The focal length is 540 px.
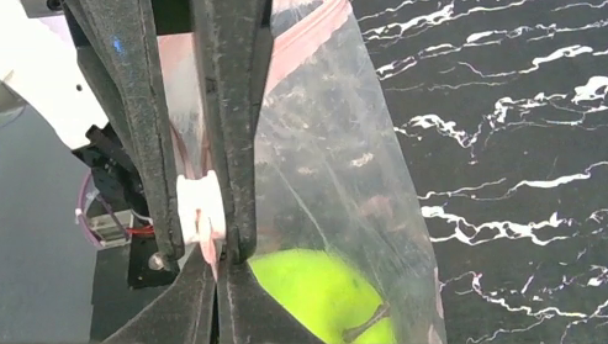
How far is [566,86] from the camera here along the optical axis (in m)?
0.54

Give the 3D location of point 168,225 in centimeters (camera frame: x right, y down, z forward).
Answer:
(-2.9, 1.1, 11.2)

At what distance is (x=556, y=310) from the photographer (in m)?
0.42

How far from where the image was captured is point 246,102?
114mm

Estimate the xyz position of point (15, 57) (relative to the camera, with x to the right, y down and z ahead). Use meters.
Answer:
(-0.231, -0.093, 0.401)

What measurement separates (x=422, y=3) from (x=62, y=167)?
0.49 meters

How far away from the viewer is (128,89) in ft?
0.35

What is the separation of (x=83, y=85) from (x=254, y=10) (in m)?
0.37

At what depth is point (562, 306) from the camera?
1.395 ft

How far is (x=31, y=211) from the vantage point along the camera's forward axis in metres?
0.62

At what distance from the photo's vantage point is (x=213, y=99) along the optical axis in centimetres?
11.2

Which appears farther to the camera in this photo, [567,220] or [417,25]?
[417,25]

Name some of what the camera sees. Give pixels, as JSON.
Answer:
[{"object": "apple", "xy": [317, 295]}]

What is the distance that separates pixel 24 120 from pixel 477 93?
23.91 inches

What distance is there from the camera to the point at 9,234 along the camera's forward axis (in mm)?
607

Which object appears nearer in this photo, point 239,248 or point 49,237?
point 239,248

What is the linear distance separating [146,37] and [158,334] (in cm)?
6.0

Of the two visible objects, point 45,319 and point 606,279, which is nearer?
point 606,279
